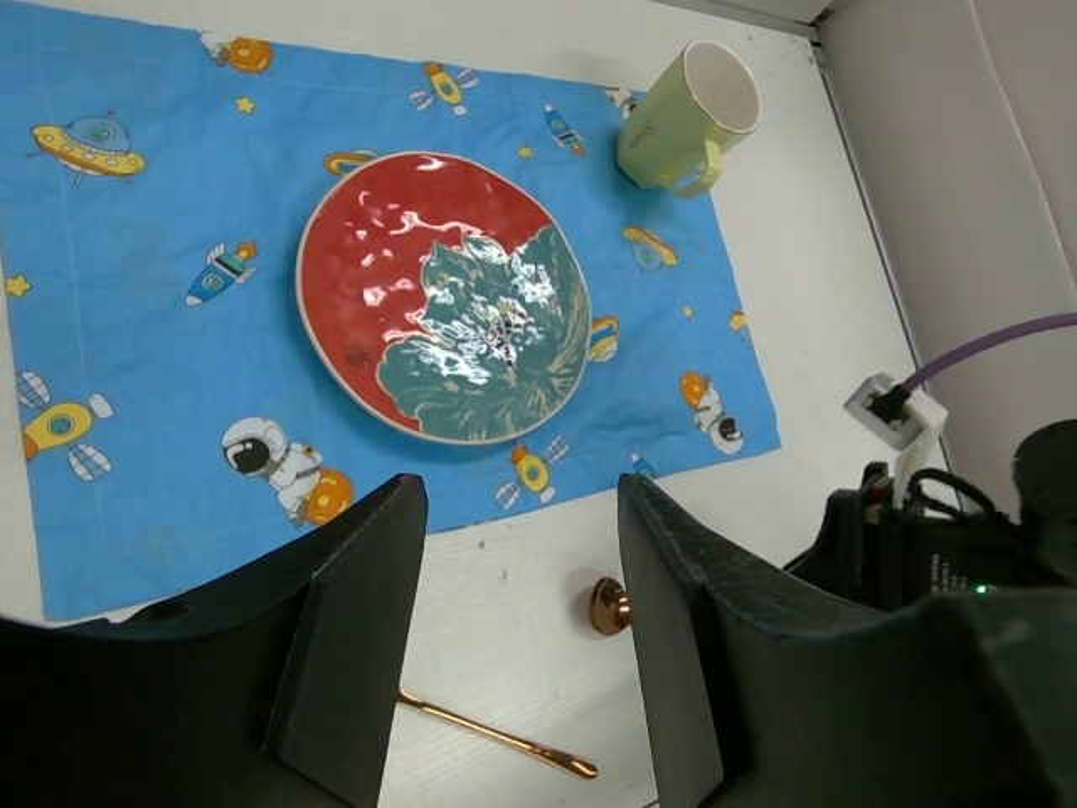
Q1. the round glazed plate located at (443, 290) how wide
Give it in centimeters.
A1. 21.2 centimeters

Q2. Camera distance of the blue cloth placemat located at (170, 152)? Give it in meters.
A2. 0.408 meters

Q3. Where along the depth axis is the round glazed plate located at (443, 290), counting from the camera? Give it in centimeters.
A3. 46.9 centimeters

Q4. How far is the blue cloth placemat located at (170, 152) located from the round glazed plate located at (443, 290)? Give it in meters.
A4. 0.189 meters

